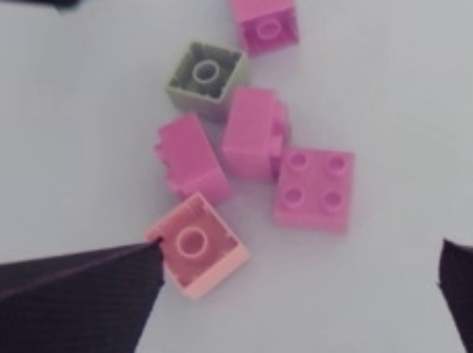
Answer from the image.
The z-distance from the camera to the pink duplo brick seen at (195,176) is 188 mm.
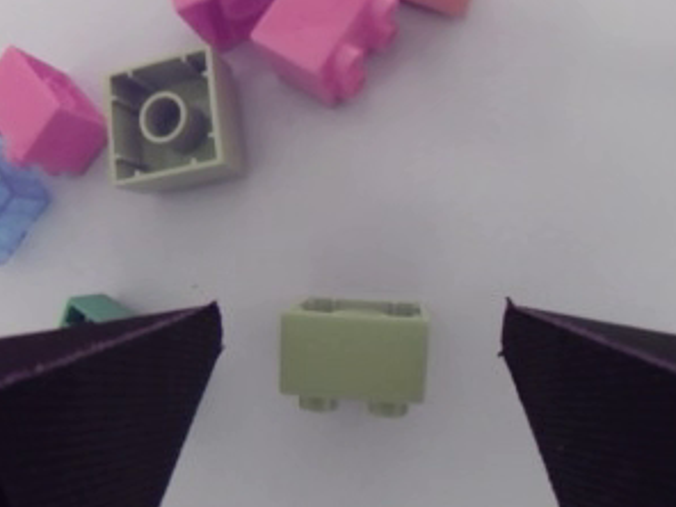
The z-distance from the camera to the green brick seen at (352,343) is 105 mm.
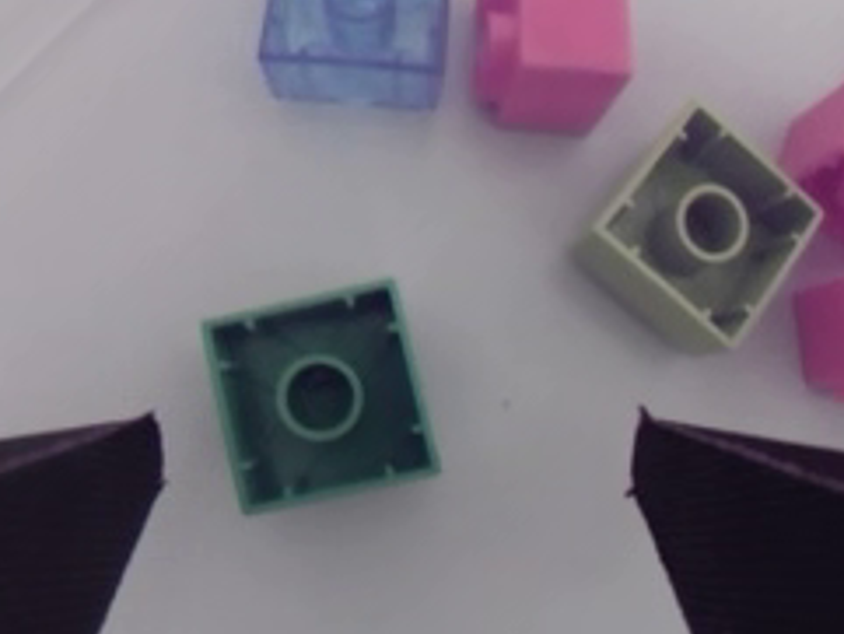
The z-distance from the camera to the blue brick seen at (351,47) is 131 mm.
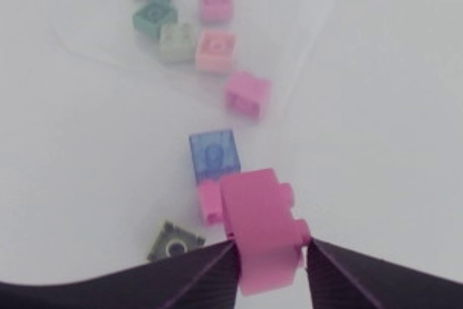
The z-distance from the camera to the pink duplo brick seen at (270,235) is 101 mm.
